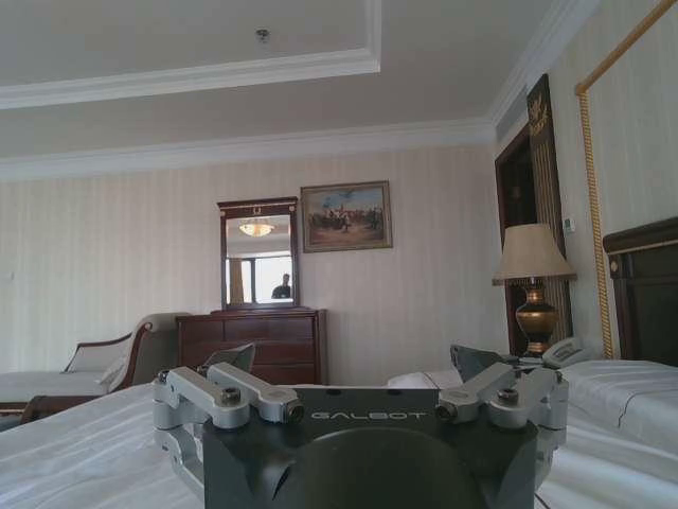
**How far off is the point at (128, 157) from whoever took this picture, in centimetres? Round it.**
391 centimetres.

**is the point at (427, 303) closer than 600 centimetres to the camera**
Yes.

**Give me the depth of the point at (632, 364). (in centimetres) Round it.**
144 centimetres.

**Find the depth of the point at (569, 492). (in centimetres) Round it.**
56 centimetres.

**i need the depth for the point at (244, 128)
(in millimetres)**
3598 millimetres.

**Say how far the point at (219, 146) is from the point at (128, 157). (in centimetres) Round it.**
90 centimetres.

